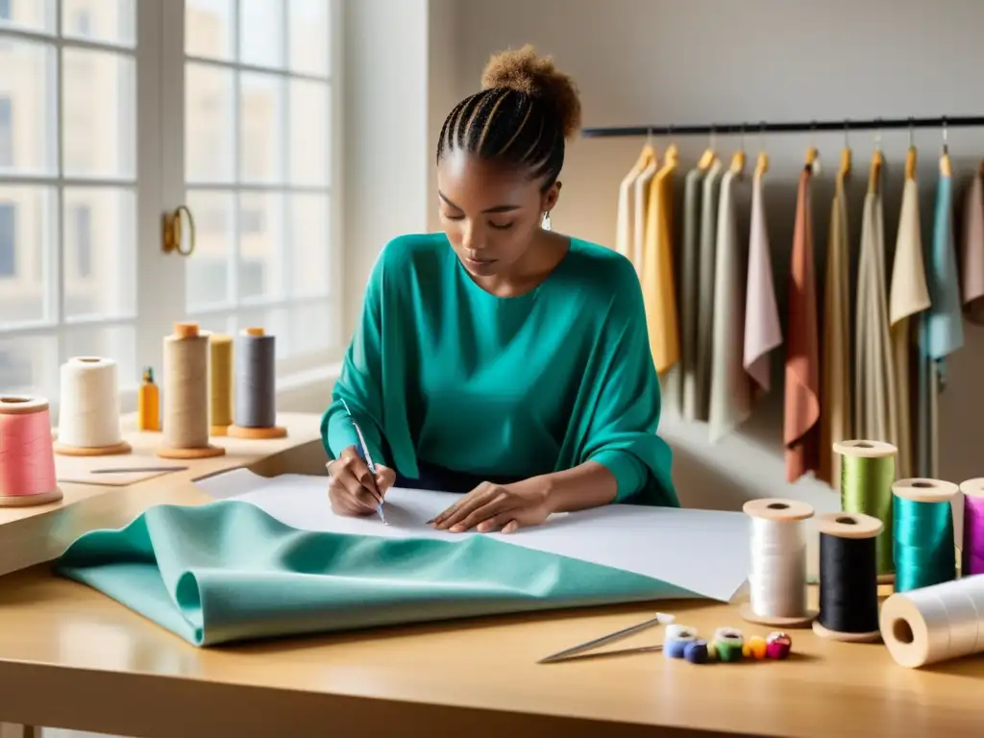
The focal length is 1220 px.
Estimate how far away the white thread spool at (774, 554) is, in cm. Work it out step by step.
Edge pixels: (778, 498), (778, 625)
Real span ≈ 13.2 cm
Span in pixels = 625 - 498 = 127 px
Distance from the camera = focal length * real span / span in pixels = 1220 * 13.2 / 127 = 126.8 cm
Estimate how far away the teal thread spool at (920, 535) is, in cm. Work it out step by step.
Edge pixels: (924, 477), (925, 586)
Real span ≈ 11.3 cm
Span in pixels = sqrt((925 - 924)^2 + (586 - 477)^2) = 109 px
Distance from the camera = focal length * real span / span in pixels = 1220 * 11.3 / 109 = 126.5 cm
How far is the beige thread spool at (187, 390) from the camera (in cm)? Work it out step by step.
Edge pixels: (191, 322), (190, 459)
Real span ≈ 22.6 cm
Span in pixels = sqrt((191 - 190)^2 + (459 - 322)^2) = 137 px
Distance from the camera = focal length * real span / span in pixels = 1220 * 22.6 / 137 = 201.3 cm
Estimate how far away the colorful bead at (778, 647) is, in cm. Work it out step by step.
Edge pixels: (778, 631), (778, 660)
Real span ≈ 2.7 cm
Span in pixels = 660 - 631 = 29 px
Distance from the camera = focal length * real span / span in pixels = 1220 * 2.7 / 29 = 113.6 cm
